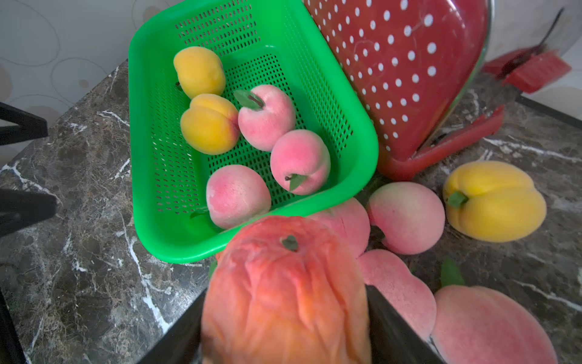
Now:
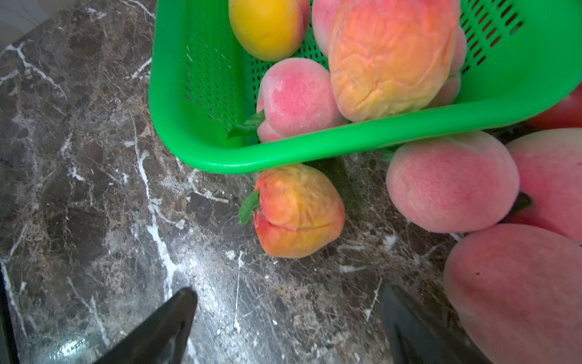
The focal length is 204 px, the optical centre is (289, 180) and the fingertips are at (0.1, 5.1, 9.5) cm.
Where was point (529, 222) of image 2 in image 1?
[384, 246]
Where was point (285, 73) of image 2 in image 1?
[216, 185]
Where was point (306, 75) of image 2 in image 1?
[228, 186]
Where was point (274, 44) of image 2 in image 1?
[217, 148]
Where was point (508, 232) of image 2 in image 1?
[376, 256]
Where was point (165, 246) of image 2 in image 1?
[158, 310]
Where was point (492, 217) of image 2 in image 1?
[361, 248]
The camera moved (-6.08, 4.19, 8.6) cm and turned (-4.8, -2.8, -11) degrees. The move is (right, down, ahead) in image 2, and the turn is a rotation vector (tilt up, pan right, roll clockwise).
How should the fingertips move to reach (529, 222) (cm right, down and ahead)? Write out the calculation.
In image 1: (384, 246)
Lens distortion: small
Without the rotation = (384, 246) rotated by (4.8, 2.8, 11) degrees = (381, 247)
Disparity in x = 381 − 529 = -148 px
Pixels from centre = 381 − 289 = 92 px
Depth = (focal length × move right − pixels from centre × move ahead) / disparity = (204 × (-6.08) − 92 × 8.6) / (-148) = (-1240.32 − 791.2) / (-148) = -2031.52 / (-148) = 13.7 cm
Right of the camera = (x − centre x) × depth / focal length = (529 − 289) × 13.7 / 204 = 16.1 cm
Down from the camera = (y − centre y) × depth / focal length = (222 − 180) × 13.7 / 204 = 2.8 cm
Offset = (right, down, depth) − fingertips = (16.1, 2.8, 13.7) − (0.1, 5.1, 9.5) = (16.0, -2.3, 4.2) cm
Is that point where the fingertips would close? no
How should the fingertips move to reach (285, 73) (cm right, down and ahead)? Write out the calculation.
In image 1: (216, 185)
Lens distortion: small, but non-square pixels can throw off triangulation
Depth ≈ 14.7 cm
Right of the camera ≈ -0.3 cm
Down from the camera ≈ -7.2 cm
Offset = (right, down, depth) − fingertips = (-0.3, -7.2, 14.7) − (0.1, 5.1, 9.5) = (-0.4, -12.3, 5.2) cm
Is that point where the fingertips would close? no
